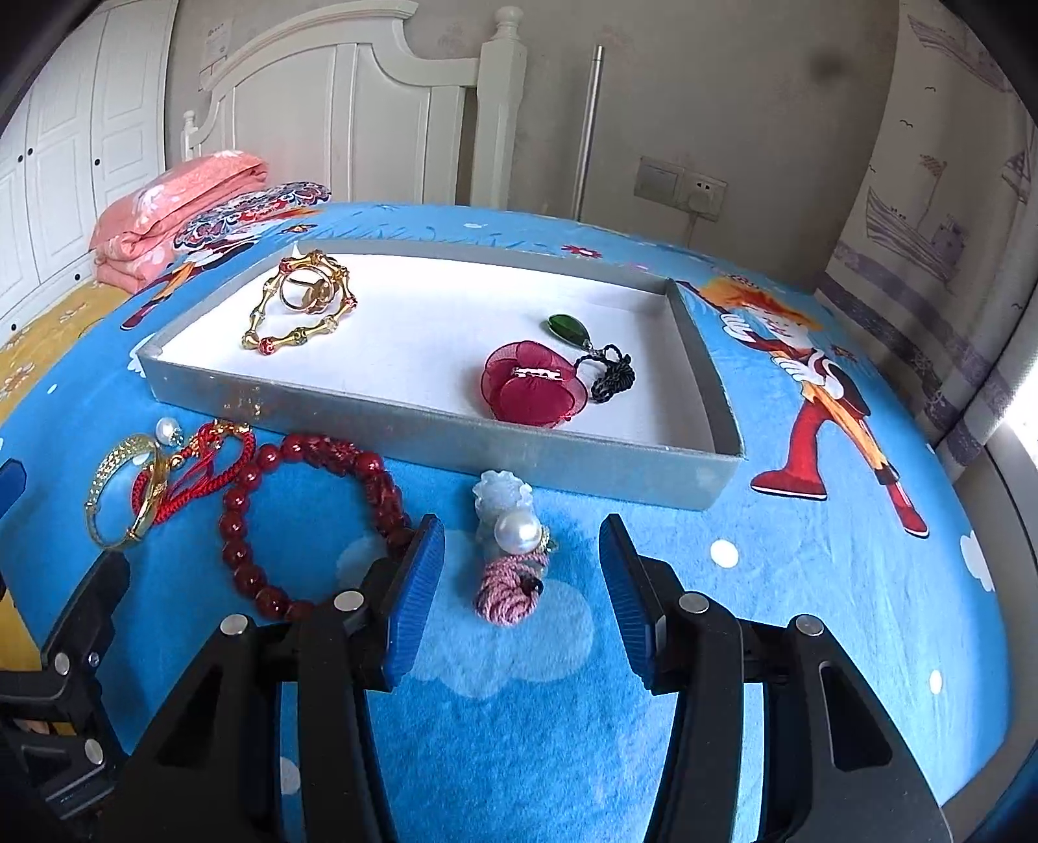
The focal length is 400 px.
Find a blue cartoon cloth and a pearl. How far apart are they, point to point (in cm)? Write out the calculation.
Blue cartoon cloth: at (524, 733), depth ≈ 8.7 cm
Pearl: at (517, 531), depth ≈ 11.4 cm
Offset in the image plane ≈ 5.4 cm
Depth offset = 11.4 − 8.7 = 2.7 cm
Distance = √(offset in the image plane² + depth offset²) = √(5.4² + 2.7²) = 6.0 cm
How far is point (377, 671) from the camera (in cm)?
6.2
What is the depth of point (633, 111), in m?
0.576
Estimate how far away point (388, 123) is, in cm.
70.7
